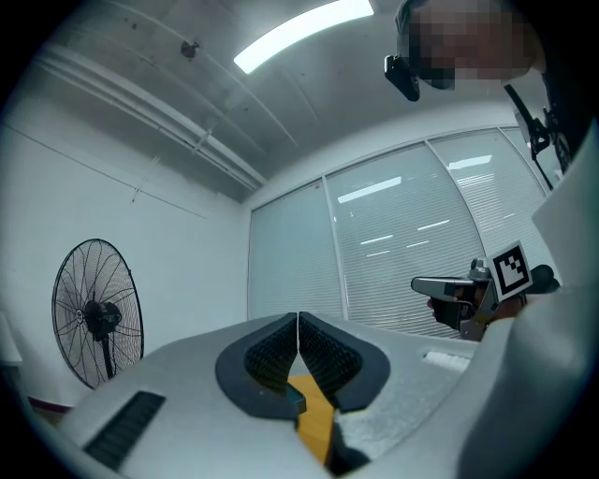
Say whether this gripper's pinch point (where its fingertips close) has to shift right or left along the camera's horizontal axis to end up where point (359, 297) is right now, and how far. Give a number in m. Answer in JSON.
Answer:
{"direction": "right", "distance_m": 0.443}

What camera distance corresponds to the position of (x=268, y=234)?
1.636 m

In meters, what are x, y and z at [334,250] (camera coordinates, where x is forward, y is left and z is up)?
(1.163, -0.300, -0.085)

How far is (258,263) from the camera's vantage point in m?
1.592

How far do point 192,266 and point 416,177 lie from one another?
2.287 m

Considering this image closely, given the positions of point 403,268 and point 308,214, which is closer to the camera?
point 403,268

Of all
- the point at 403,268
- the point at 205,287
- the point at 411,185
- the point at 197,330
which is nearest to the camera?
the point at 403,268

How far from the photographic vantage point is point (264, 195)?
1.880 metres

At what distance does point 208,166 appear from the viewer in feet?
5.773

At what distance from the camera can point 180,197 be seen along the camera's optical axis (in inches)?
52.64

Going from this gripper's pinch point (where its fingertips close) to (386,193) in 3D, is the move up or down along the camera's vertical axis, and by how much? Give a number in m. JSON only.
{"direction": "up", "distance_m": 0.450}

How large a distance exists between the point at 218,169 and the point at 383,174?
224.0cm

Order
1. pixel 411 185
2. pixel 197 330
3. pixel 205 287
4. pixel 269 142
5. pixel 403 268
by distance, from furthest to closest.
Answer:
pixel 269 142
pixel 205 287
pixel 197 330
pixel 411 185
pixel 403 268

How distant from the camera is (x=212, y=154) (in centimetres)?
137.6

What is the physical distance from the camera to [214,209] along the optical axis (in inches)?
67.65

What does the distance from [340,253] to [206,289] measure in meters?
1.400

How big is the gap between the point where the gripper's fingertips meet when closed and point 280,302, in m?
1.324

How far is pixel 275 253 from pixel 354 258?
2.667ft

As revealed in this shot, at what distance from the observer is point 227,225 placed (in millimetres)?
1814

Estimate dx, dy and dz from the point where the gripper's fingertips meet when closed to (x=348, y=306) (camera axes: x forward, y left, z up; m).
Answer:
(0.868, -0.367, -0.447)

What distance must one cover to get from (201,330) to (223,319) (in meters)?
0.264

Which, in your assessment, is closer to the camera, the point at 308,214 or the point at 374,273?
the point at 374,273

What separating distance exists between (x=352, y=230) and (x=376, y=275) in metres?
0.406

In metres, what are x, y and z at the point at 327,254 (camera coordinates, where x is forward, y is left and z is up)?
(1.191, -0.241, -0.119)

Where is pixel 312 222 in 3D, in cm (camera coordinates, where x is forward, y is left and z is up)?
(136.1, -12.9, 17.5)

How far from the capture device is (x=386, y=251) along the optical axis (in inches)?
37.35

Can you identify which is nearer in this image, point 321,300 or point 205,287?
point 321,300
